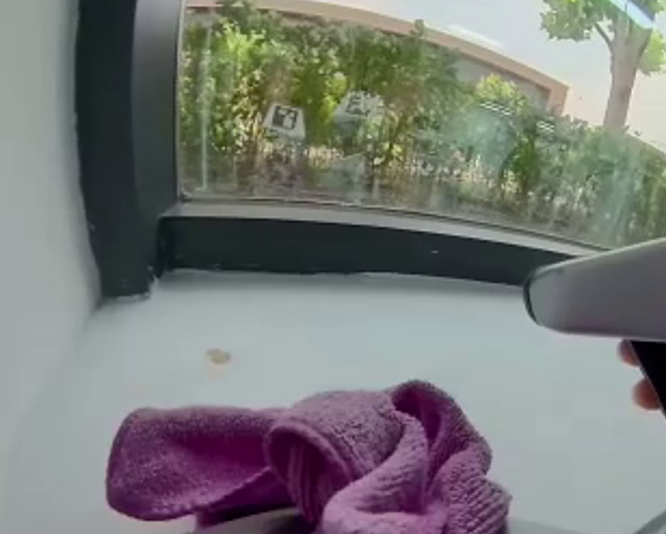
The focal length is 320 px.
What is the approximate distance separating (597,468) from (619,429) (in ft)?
0.18

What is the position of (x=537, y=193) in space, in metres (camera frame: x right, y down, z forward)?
(0.296, -0.121, 0.437)

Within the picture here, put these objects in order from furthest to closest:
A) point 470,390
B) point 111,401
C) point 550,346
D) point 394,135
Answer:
1. point 394,135
2. point 550,346
3. point 470,390
4. point 111,401

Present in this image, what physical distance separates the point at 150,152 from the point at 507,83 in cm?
41.6

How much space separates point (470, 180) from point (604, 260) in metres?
0.37

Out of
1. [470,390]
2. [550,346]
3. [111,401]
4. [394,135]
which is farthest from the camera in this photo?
[394,135]

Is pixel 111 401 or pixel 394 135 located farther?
pixel 394 135

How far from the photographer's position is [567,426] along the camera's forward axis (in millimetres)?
164

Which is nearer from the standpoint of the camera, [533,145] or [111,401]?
[111,401]

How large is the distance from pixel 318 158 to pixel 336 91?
0.254 ft

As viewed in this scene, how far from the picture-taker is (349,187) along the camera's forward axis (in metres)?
0.40

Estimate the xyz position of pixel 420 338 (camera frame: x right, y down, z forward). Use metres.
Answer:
(0.068, 0.054, 0.241)

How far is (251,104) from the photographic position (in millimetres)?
350

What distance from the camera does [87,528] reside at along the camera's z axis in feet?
0.29

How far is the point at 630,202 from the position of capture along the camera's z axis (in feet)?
1.52

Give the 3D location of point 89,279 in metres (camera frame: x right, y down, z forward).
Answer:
(-0.187, 0.002, 0.227)

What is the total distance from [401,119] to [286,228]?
20.1cm

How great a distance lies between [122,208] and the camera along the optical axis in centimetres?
22.7

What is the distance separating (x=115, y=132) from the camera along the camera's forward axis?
20.9 cm

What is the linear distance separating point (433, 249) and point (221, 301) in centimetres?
21.7

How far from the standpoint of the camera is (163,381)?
0.17 m

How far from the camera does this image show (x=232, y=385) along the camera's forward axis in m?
0.18
